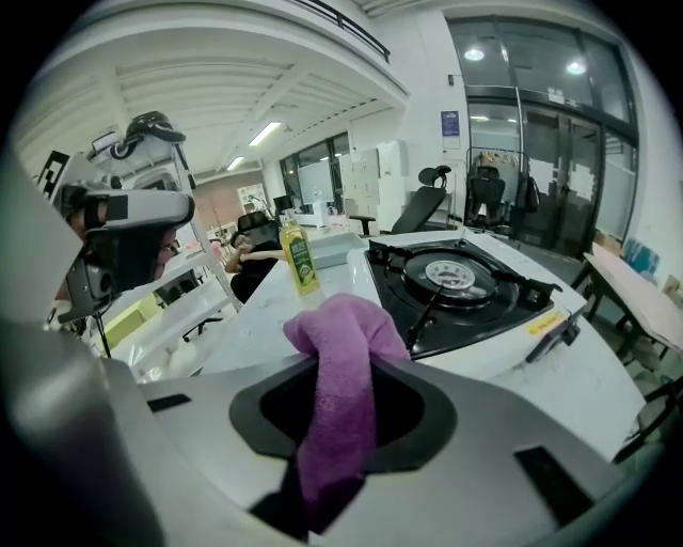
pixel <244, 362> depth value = 21.2 cm
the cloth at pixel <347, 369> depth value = 7.4 cm
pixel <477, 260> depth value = 21.0 cm
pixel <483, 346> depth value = 10.9 cm
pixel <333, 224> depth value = 436.1 cm
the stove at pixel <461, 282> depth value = 18.6 cm
